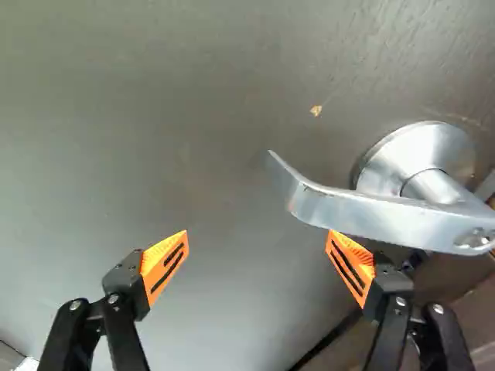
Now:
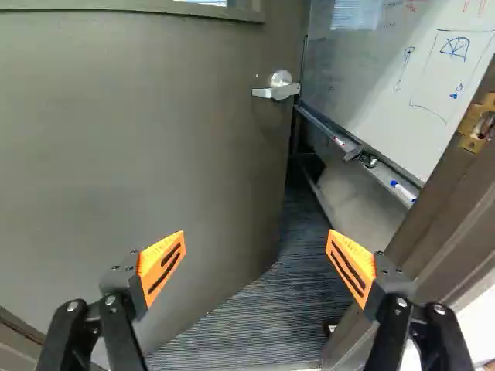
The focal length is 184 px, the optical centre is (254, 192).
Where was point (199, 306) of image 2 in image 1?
hidden
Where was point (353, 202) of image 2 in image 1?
hidden
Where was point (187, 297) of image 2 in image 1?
hidden
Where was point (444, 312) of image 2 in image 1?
on the gripper
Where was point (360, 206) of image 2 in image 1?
hidden
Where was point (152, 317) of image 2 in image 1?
hidden
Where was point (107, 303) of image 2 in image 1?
on the gripper
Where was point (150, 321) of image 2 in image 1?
hidden
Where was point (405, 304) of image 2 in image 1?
on the gripper
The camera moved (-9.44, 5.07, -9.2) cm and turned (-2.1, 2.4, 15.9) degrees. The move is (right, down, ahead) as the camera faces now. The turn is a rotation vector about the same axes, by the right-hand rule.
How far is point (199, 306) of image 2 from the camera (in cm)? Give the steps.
Match in image 1: hidden, so can't triangulate
Depth by eye ~ 87.7 cm
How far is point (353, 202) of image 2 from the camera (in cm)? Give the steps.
Match in image 1: hidden, so can't triangulate
Depth by eye ~ 125.3 cm
